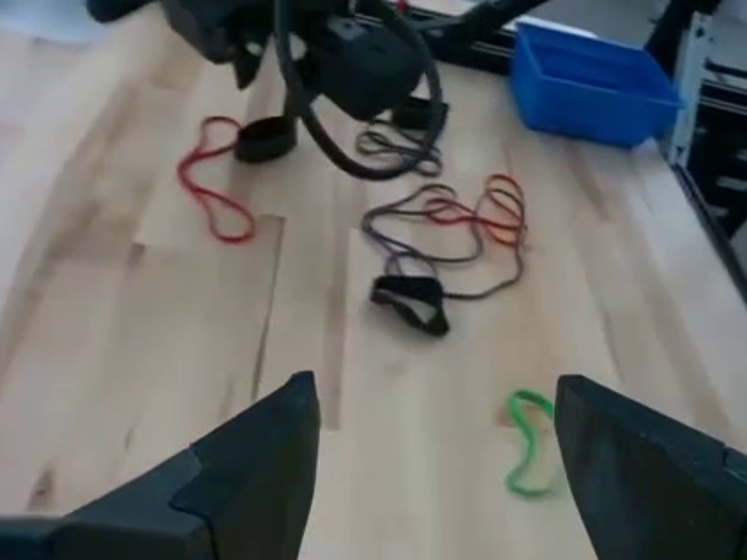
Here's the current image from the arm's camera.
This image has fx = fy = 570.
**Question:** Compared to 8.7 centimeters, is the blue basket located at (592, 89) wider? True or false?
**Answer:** True

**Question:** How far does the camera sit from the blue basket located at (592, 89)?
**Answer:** The depth is 51.0 centimeters.

